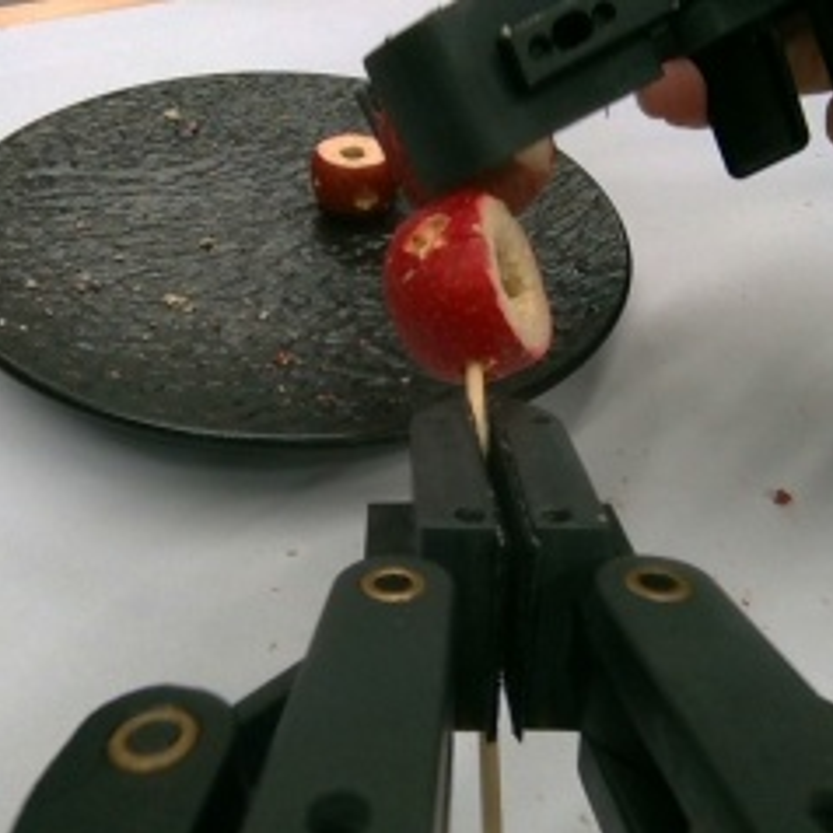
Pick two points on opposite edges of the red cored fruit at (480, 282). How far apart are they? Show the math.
Actual size ≈ 2.3 cm
Endpoints: (398, 324), (532, 257)
Apparent size = √((532 - 398)² + (324 - 257)²) = 150 px
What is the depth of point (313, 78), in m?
0.31
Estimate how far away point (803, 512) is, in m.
0.20
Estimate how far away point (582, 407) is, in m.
0.22
